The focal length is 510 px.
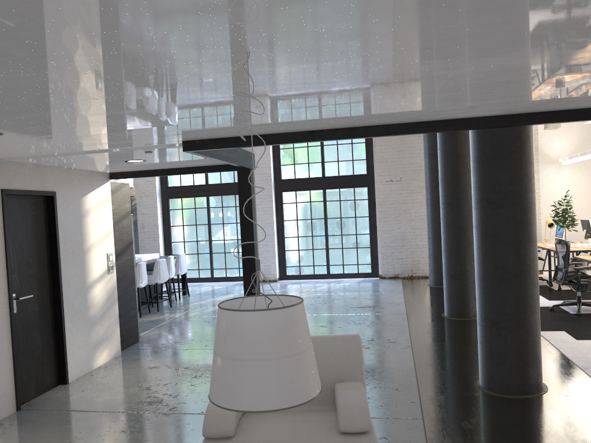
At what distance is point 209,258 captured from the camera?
13198 mm

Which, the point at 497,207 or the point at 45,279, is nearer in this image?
the point at 497,207

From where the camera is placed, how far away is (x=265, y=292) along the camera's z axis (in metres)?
11.0

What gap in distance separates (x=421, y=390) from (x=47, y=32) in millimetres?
4134

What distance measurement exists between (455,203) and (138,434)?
5.28 metres

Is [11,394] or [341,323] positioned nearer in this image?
[11,394]

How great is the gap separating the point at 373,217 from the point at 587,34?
34.3 ft

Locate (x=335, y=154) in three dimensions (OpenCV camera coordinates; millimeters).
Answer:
(965, -1821, 12495)

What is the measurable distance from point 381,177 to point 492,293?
25.5 ft

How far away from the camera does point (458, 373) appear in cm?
505

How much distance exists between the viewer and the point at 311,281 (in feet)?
40.4

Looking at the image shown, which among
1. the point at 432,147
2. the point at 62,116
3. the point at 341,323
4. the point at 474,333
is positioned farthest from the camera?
the point at 432,147

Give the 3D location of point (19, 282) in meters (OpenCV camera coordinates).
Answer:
(-2.61, 0.50, 4.83)

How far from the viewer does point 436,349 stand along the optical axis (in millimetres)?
5941

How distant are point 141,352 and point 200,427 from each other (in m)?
2.67

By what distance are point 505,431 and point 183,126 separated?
10.3 ft

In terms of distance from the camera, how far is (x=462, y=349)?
589cm

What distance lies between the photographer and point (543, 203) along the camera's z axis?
37.3 ft

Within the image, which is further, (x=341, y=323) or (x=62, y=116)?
(x=341, y=323)

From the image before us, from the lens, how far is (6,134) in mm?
3363

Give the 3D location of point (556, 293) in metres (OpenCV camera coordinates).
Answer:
(4.61, 1.13, 9.05)

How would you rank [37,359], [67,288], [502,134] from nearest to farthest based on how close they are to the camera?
[502,134], [37,359], [67,288]

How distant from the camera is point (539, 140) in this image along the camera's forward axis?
11336 millimetres
